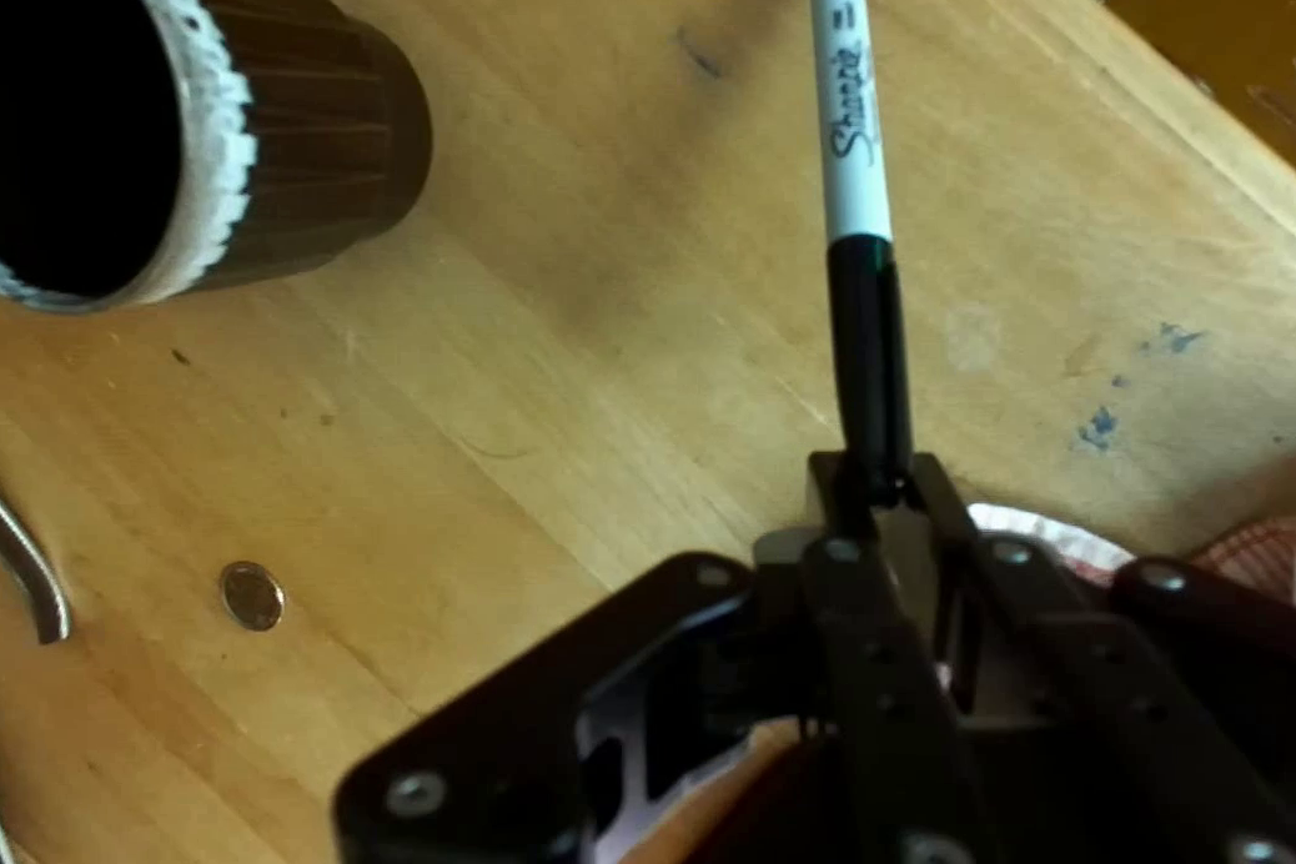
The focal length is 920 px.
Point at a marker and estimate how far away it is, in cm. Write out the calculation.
Location: (865, 291)
Edge pixels: (827, 236), (892, 231)
Apparent size = sqrt((892 - 827)^2 + (236 - 231)^2) = 65 px
Actual size ≈ 1.1 cm
Depth = focal length * actual size / apparent size = 920 * 1.1 / 65 = 15.6 cm
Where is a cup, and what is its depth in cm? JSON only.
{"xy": [150, 119], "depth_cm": 22.2}
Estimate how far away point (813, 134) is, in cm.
21.5
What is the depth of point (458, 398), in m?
0.260
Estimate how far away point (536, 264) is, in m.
0.243
